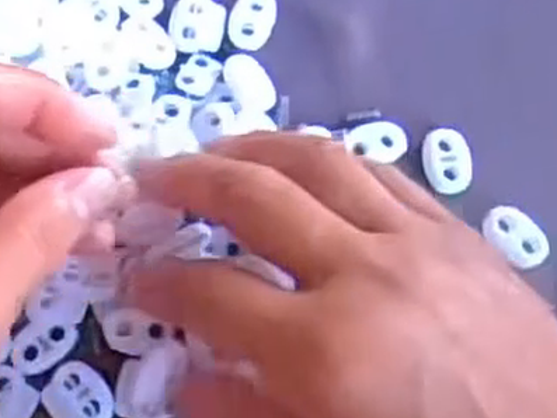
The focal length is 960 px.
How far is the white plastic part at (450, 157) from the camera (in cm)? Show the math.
Edges: (446, 128), (446, 195)
True size ≈ 2.3 cm
Size in the image = 195 - 128 = 67 px
Depth = focal length * true size / size in the image = 960 * 2.3 / 67 = 33.0 cm
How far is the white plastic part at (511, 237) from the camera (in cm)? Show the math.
Edges: (490, 209), (543, 262)
True size ≈ 2.5 cm
Size in the image = sqrt((543 - 490)^2 + (262 - 209)^2) = 75 px
Depth = focal length * true size / size in the image = 960 * 2.5 / 75 = 32.0 cm
